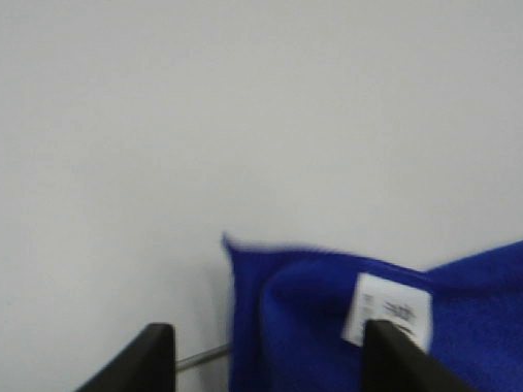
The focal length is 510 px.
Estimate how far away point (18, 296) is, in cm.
19.8
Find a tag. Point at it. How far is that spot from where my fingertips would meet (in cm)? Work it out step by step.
Where the fingertips would meet: pixel (265, 358), depth ≈ 12.1 cm
Tag: pixel (379, 298), depth ≈ 19.7 cm
Forward = object depth - fingertip depth = 19.7 - 12.1 = 7.6 cm
Right of the fingertips ≈ 4.4 cm
Down from the fingertips ≈ -0.3 cm
Total distance = √(forward² + right² + down²) = √(7.6² + 4.4² + (-0.3)²) = 8.8 cm
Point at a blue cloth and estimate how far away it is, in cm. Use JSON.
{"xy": [517, 304], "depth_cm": 19.9}
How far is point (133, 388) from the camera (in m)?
0.088
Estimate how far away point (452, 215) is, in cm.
22.3
